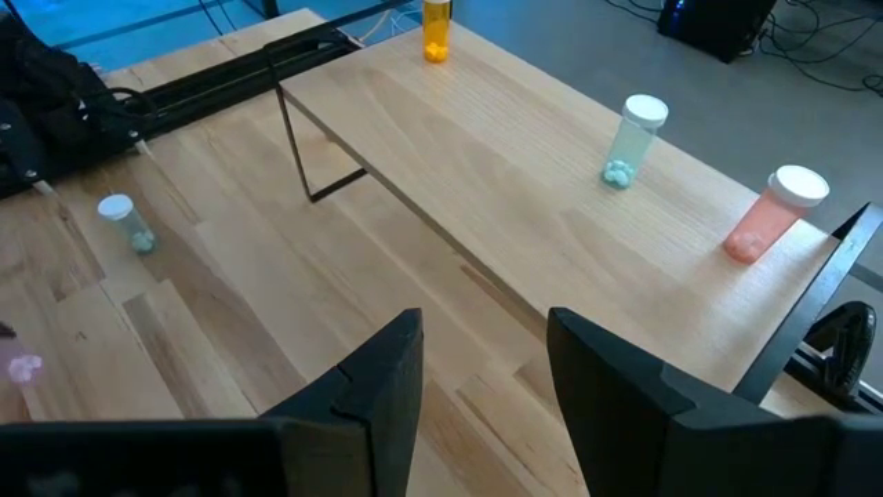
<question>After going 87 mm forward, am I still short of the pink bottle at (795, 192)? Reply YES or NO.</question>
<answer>YES</answer>
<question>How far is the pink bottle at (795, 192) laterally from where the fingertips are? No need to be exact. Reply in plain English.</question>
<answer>The left-right offset of the pink bottle at (795, 192) with respect to the end effector is 176 mm to the right.</answer>
